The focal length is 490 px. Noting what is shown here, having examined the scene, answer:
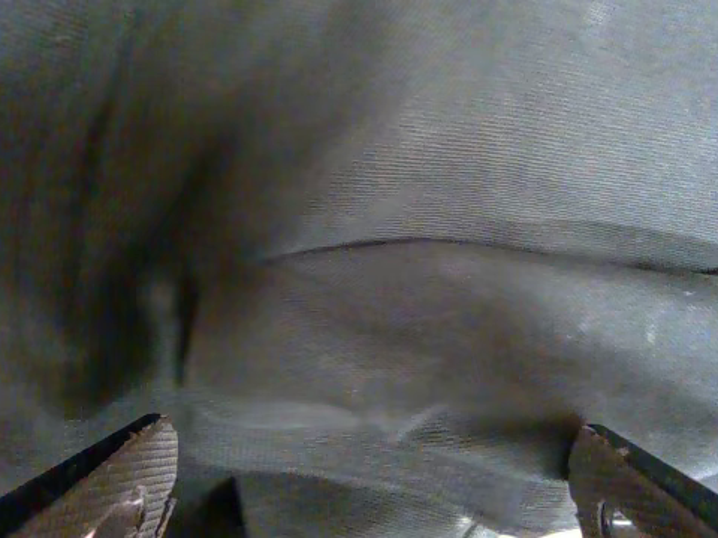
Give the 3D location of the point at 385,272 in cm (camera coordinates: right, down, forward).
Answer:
(0.6, 0.1, 10.6)

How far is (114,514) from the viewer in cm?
7.8

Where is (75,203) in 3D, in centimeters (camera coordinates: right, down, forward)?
(-6.0, -1.4, 10.5)

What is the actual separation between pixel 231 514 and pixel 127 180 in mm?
83

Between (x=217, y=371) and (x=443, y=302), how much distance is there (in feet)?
0.171

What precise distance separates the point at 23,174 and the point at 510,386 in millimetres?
114

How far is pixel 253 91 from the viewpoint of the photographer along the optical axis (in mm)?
101

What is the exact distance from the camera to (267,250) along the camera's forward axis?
0.105 meters

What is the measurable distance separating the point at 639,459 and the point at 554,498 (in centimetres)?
4.9

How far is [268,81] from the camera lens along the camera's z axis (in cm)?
10.1

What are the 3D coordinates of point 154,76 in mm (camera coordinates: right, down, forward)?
(-41, -39, 100)

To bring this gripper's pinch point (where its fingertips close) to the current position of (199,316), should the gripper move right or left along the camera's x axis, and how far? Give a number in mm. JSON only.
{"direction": "left", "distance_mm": 38}

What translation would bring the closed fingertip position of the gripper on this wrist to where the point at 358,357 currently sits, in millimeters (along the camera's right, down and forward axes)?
(-3, -14, 13)

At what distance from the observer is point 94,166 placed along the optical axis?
104mm

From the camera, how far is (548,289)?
4.20 inches

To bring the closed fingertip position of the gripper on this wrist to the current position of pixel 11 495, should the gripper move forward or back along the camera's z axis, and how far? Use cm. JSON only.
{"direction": "back", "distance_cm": 3.2}

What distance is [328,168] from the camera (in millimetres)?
101

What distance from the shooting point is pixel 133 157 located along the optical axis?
10.4 centimetres

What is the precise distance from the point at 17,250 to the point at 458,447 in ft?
0.354

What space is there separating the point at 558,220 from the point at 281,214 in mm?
62

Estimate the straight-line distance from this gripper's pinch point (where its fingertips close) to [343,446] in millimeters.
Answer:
22

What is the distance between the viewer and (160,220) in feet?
0.354
